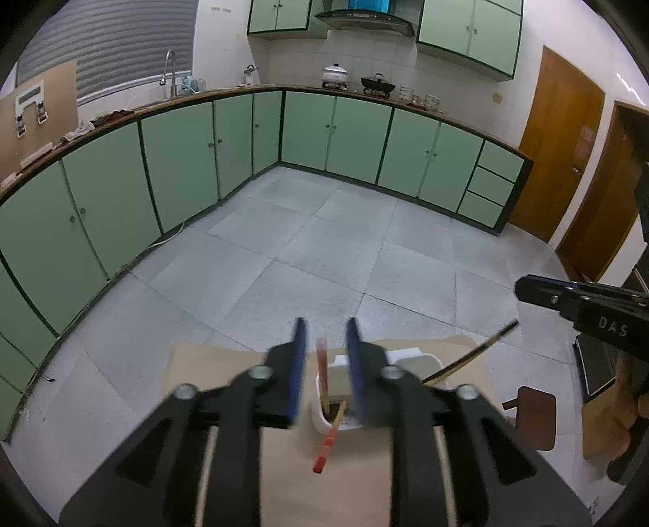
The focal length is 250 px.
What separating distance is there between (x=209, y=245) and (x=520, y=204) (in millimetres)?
2843

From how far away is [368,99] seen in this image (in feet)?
5.16

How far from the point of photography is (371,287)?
48.35 inches

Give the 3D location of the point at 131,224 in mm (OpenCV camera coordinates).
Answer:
(-1000, -213, 985)

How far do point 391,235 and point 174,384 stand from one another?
58.62 inches

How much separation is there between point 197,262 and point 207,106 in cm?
90.5

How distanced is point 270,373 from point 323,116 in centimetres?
212.1

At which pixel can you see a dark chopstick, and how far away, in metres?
(471,357), 0.225 metres

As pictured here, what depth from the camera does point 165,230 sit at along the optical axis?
4.068 ft

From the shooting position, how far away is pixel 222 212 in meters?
1.55

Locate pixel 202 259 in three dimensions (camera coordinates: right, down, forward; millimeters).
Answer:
(-655, -37, 1217)

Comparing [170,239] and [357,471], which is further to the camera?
[170,239]

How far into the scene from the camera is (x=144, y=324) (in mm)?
871

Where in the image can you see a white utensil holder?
(323, 422)

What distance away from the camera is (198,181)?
1.32 m

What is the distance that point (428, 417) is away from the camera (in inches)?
2.27

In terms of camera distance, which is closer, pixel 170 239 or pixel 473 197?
pixel 170 239

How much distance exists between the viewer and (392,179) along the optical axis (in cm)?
193.6

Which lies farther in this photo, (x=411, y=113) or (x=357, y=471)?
(x=411, y=113)
